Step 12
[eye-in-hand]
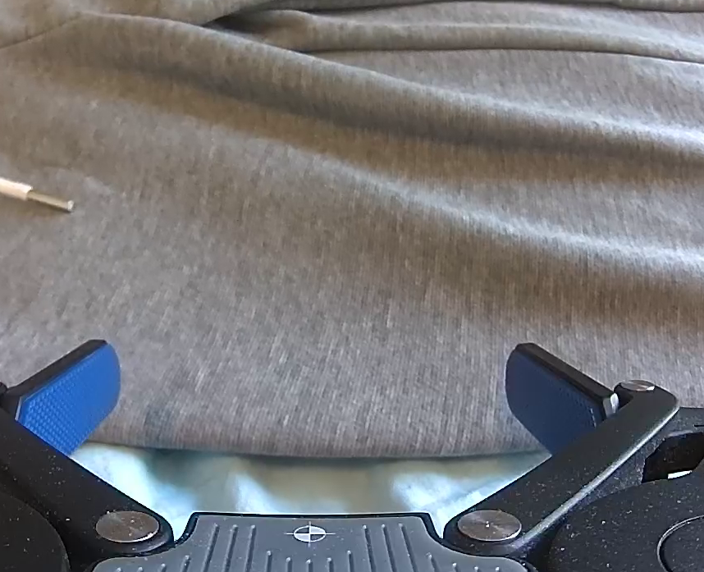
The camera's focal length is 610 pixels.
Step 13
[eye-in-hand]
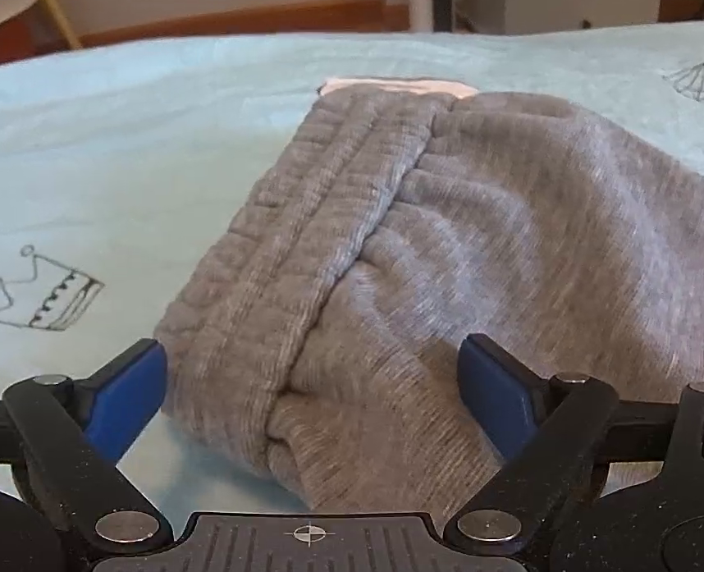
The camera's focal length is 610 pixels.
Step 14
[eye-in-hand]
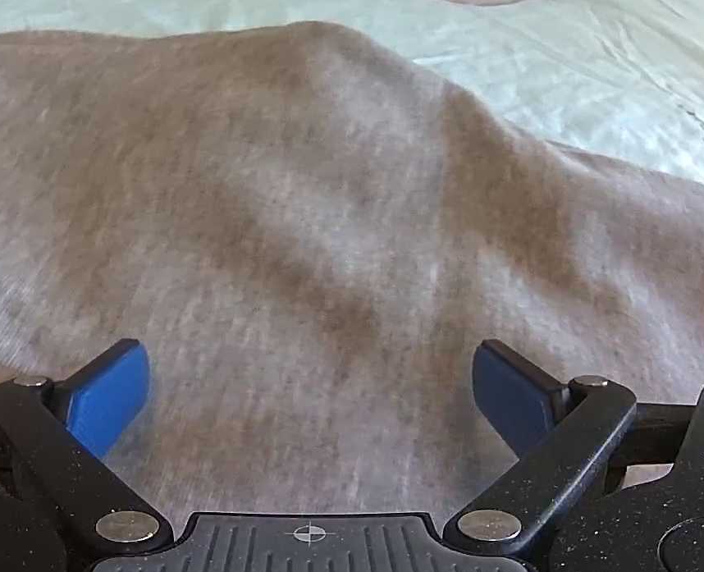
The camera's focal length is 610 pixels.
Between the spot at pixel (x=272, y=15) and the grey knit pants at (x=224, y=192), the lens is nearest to the grey knit pants at (x=224, y=192).
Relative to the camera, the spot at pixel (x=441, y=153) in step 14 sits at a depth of 22 centimeters.
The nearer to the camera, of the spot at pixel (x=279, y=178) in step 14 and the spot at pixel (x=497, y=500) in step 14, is the spot at pixel (x=497, y=500) in step 14.
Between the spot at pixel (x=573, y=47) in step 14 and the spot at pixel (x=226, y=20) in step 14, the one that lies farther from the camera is the spot at pixel (x=573, y=47) in step 14.
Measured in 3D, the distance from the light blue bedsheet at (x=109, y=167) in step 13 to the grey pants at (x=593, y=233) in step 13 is 24 centimeters.
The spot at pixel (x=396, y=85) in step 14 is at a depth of 22 centimeters.
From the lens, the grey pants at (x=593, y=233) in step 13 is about 18 centimeters away.
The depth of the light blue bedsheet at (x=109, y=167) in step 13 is 30 centimeters.
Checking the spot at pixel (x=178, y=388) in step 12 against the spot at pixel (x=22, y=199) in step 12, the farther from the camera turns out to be the spot at pixel (x=22, y=199) in step 12.
